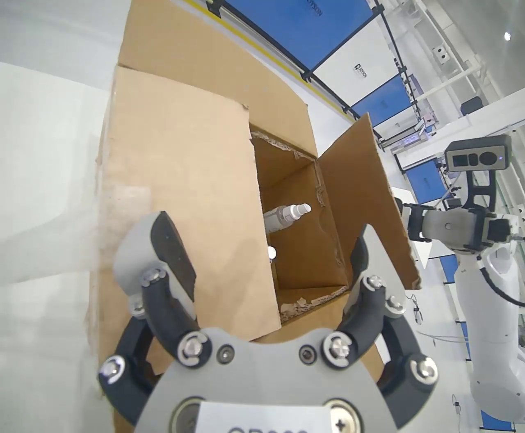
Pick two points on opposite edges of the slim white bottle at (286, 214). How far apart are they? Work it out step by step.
Real span ≈ 3.5 cm
Endpoints: (283, 205), (290, 225)
Apparent span = √((290 - 283)² + (225 - 205)²) = 21 px
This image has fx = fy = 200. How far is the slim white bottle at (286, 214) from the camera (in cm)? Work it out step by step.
Distance from the camera = focal length × real span / apparent span = 200 × 3.5 / 21 = 33.3 cm
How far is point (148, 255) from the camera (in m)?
0.084
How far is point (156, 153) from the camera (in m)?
0.151
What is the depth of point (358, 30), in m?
2.116
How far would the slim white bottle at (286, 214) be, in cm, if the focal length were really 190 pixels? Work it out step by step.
Distance from the camera = focal length × real span / apparent span = 190 × 3.5 / 21 = 31.7 cm
